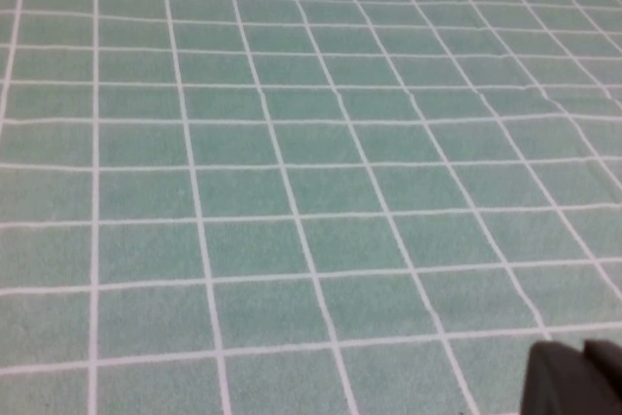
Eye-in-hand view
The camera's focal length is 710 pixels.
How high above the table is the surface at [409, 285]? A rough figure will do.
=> 0 mm
